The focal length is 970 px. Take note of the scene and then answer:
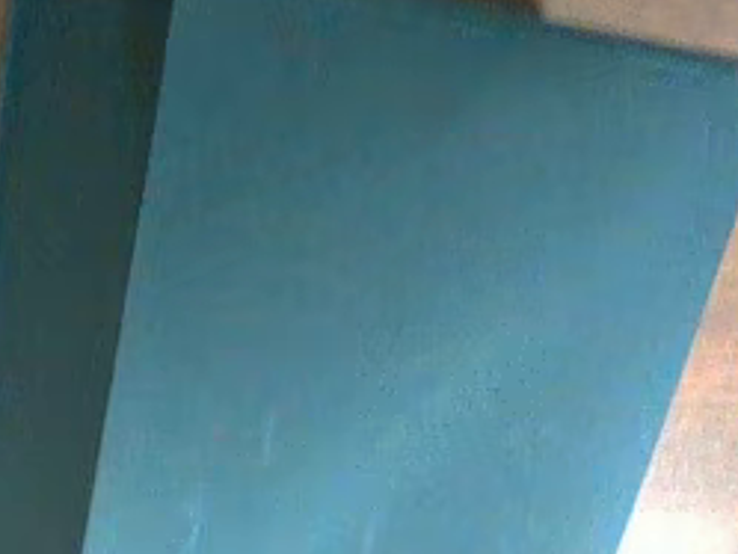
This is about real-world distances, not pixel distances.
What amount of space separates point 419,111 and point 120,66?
0.067 m

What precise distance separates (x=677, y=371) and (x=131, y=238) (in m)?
0.199

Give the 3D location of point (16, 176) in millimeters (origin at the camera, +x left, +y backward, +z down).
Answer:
(87, -227, -25)

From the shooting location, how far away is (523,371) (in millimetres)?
271

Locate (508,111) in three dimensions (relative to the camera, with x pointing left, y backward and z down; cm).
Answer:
(-3.1, -23.3, -3.8)

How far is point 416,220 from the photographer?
0.226 meters

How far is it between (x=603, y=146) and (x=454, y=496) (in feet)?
0.326

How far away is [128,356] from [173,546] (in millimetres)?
51

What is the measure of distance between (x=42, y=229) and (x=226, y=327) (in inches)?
2.02

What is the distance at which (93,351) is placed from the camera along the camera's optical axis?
19.4cm

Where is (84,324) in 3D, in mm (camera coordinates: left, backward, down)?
(60, -196, 10)

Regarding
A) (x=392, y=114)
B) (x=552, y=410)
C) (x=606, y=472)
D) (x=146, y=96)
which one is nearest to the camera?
(x=146, y=96)

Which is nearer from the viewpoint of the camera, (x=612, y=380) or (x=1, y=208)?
(x=1, y=208)

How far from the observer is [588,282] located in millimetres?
275

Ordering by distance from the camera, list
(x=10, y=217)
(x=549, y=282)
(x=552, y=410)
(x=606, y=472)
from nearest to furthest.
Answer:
(x=10, y=217) < (x=549, y=282) < (x=552, y=410) < (x=606, y=472)

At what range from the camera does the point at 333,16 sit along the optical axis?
19.3 centimetres

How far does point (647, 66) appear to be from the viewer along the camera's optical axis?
0.259 m

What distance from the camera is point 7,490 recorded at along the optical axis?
0.232 m

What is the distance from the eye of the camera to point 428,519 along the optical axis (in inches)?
10.50

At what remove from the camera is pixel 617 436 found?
0.313 meters

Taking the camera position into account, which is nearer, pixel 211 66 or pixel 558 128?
pixel 211 66

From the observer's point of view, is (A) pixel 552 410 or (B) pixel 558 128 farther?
(A) pixel 552 410

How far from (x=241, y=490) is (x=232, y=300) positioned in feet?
0.157
